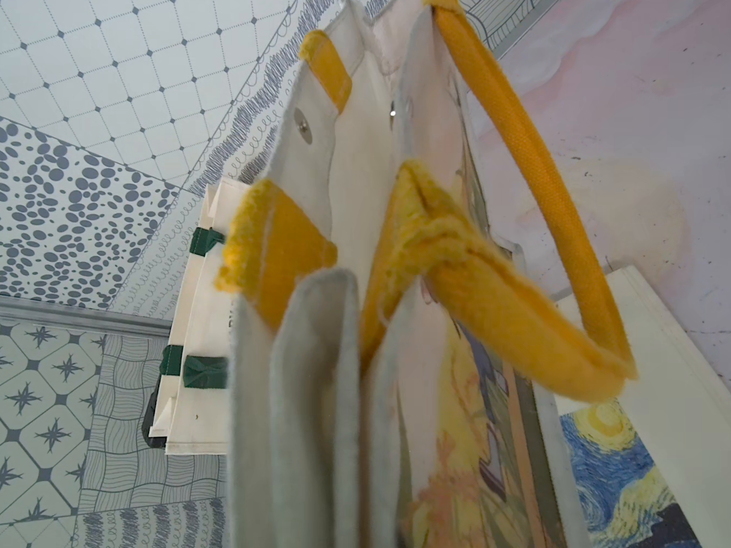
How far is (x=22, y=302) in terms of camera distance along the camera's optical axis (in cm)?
64.8

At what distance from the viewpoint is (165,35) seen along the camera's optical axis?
1.292ft

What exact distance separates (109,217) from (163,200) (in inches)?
3.71

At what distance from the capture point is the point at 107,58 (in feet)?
1.287

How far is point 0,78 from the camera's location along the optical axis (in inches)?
14.71

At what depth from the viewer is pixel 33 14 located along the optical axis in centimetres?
34.1

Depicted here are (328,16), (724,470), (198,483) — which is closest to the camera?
(724,470)

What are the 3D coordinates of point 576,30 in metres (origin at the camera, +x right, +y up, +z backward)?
(0.251, 0.272, -0.447)

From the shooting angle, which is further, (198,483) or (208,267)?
(198,483)

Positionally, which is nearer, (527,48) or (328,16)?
(328,16)

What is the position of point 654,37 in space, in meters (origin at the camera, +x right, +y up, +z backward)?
(0.295, 0.227, -0.391)

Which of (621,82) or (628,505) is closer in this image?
(628,505)

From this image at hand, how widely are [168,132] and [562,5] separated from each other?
0.543m

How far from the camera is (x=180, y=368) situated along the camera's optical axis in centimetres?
48.4

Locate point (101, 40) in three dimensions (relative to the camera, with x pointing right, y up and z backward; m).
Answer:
(-0.304, 0.251, -0.377)

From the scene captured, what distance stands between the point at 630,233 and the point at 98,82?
611mm

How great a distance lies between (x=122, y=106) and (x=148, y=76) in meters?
0.056

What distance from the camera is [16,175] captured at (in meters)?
0.465

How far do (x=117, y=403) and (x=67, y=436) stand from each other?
93 mm

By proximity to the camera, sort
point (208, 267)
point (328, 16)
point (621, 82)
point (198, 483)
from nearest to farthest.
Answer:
point (621, 82) < point (328, 16) < point (208, 267) < point (198, 483)

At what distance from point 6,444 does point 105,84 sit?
569 millimetres

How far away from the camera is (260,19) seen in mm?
412

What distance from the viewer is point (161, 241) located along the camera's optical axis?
64.0cm
